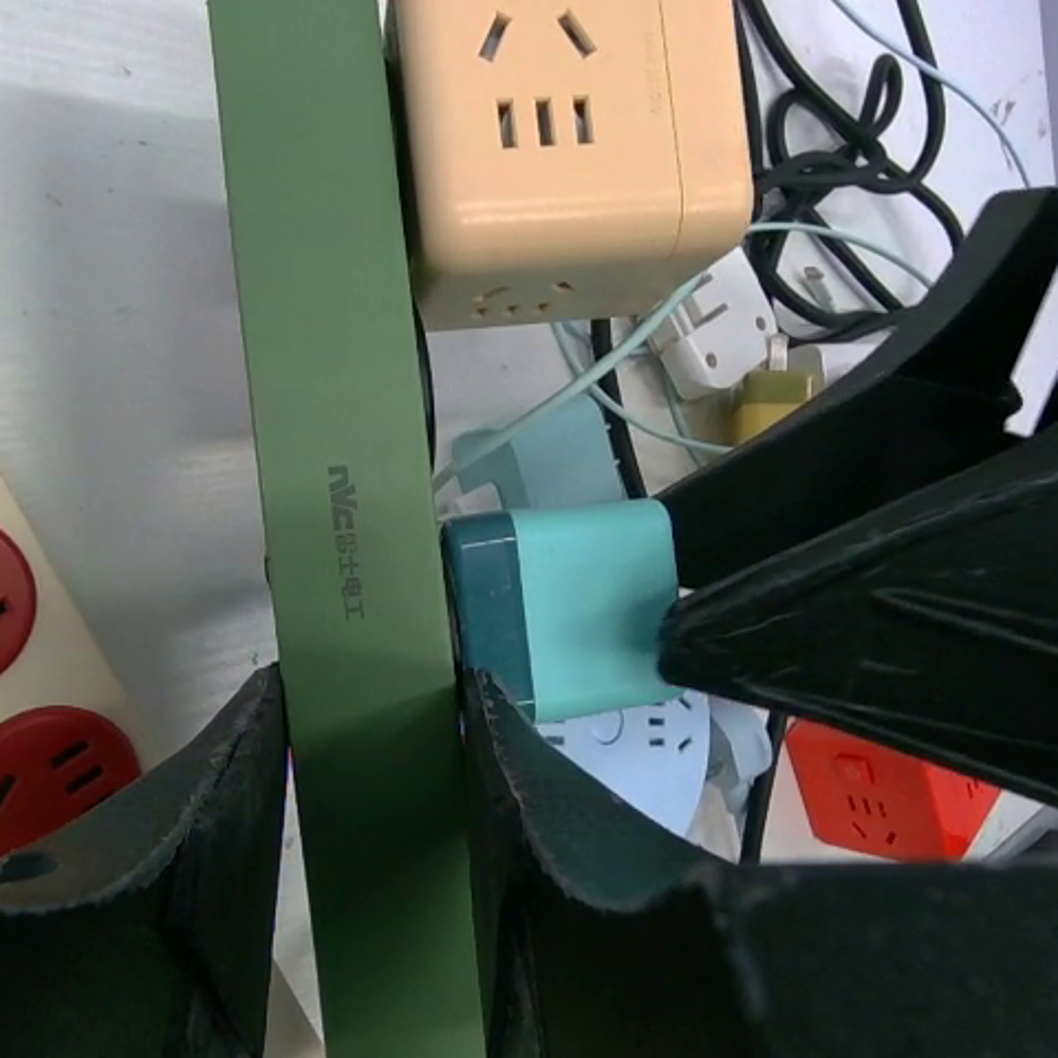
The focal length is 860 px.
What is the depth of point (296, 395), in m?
0.129
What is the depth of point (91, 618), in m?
0.203
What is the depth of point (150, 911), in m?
0.069
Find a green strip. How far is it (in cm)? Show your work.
Pixel: (307, 122)
Opposite edges: (268, 537), (432, 518)
Size in pixels = sqrt((432 - 268)^2 + (537 - 518)^2) = 165 px
Actual size ≈ 2.5 cm
Depth = focal length * actual size / size in pixels = 860 * 2.5 / 165 = 13.0 cm
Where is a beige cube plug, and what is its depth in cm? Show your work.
Pixel: (576, 126)
Opposite edges: (411, 166), (745, 139)
Size in pixels = sqrt((745 - 411)^2 + (166 - 139)^2) = 335 px
Actual size ≈ 4.9 cm
Depth = focal length * actual size / size in pixels = 860 * 4.9 / 335 = 12.6 cm
